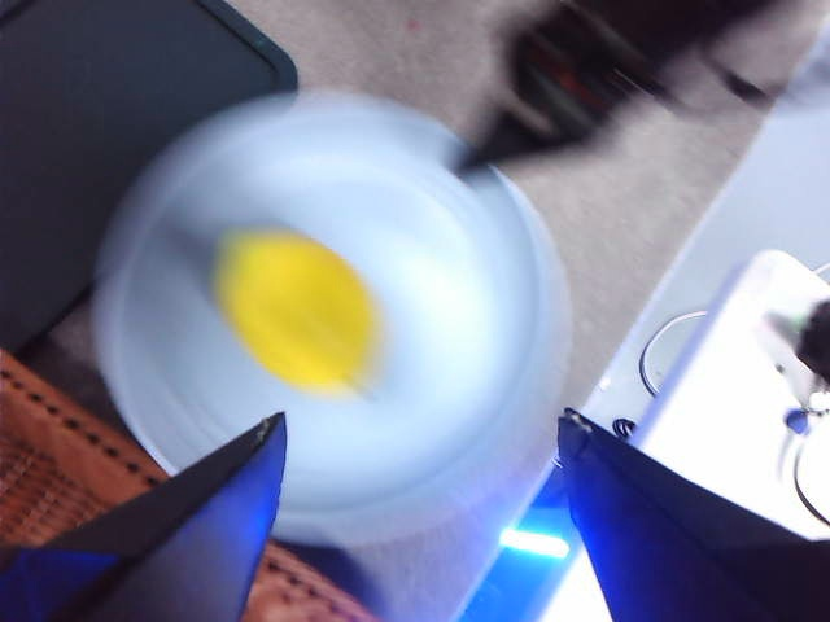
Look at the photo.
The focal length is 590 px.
Compute the distance along the gripper's forward axis from the finger tips to the brown wicker basket located at (68, 467). [millimetres] A rough figure will do.
=> About 141 mm.
Move the jaws to point at the brown wicker basket located at (68, 467): how far each way? [millimetres] A rough figure will do.
=> 176 mm left and 103 mm down.
